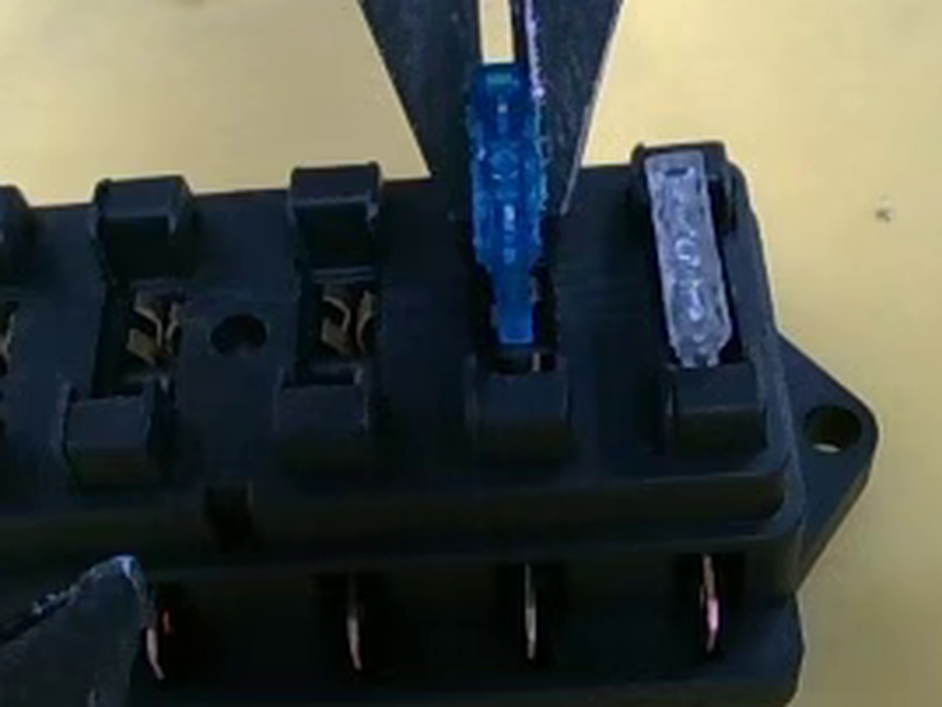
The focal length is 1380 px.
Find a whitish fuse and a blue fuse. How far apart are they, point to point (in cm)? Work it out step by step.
Whitish fuse: at (688, 264), depth ~ 10.2 cm
Blue fuse: at (502, 183), depth ~ 9.6 cm
Difference in the image plane ~ 1.5 cm
Depth difference = 10.2 - 9.6 = 0.6 cm
Distance = sqrt(difference in the image plane**2 + depth difference**2) = sqrt(1.5**2 + 0.6**2) = 1.6 cm
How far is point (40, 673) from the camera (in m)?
0.08
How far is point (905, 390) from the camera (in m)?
0.13
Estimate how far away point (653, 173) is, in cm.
10.6
